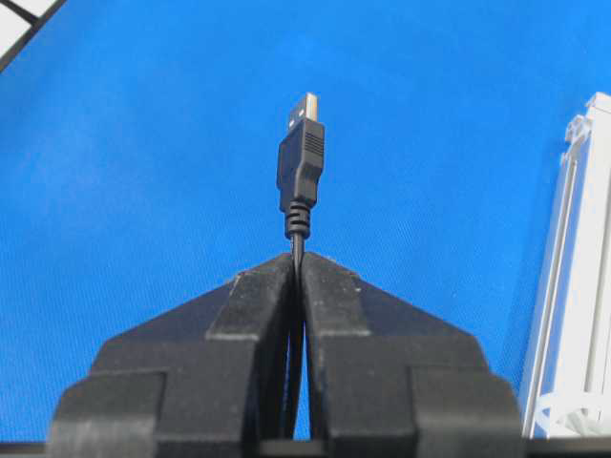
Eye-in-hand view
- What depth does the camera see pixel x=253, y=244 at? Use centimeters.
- ~26.3 cm
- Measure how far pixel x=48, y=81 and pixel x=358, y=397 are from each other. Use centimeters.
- ~26.2 cm
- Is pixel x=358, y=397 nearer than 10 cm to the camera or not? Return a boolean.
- true
